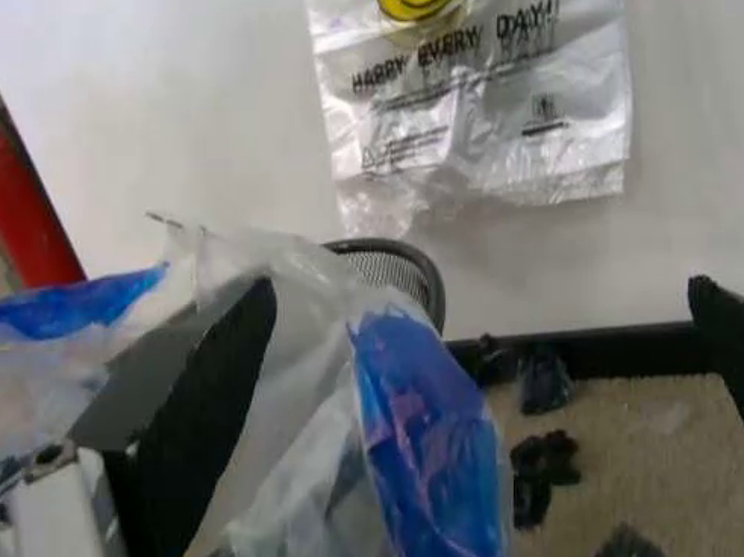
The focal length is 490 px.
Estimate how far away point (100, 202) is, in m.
0.800
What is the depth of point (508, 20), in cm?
43.3
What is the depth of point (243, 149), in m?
0.654
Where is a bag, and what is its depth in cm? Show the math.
Location: (472, 64)
Edges: (318, 80), (625, 50)
Span in the image = sqrt((625 - 318)^2 + (80 - 50)^2) = 308 px
Actual span: about 31.6 cm
Depth = focal length * actual span / span in the image = 490 * 31.6 / 308 = 50.3 cm
